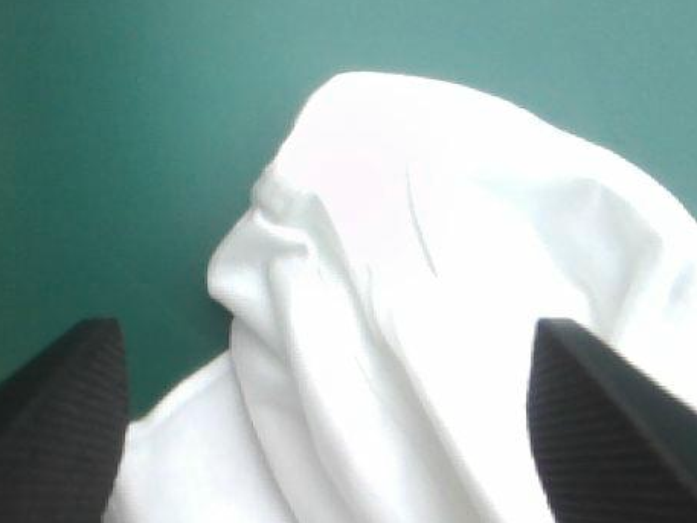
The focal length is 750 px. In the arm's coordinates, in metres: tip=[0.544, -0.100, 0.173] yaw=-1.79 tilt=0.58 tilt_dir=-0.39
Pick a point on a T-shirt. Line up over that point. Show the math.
T-shirt: at (455, 304)
Where the gripper would land: (301, 355)
Error right in the image ≈ 0.043 m
Error up in the image ≈ 0.013 m
Image right, in the arm's axes = (cos(yaw), sin(yaw)) = (cos(-1.79), sin(-1.79)) = (-0.217, -0.976)
Image up, in the arm's axes = (-sin(yaw), cos(yaw)) = (0.976, -0.217)
Move = error right × image right + error up × image up = 0.043 × (-0.217, -0.976) + 0.013 × (0.976, -0.217) = (0.003, -0.045) m
Target = tip + move = (0.544, -0.100) + (0.003, -0.045) = (0.547, -0.145) m
Distance to move = √(0.003² + (-0.045)²) = 0.045 m
Lined up before moving (within 0.02 m)? 0.045 ≥ 0.02, so no
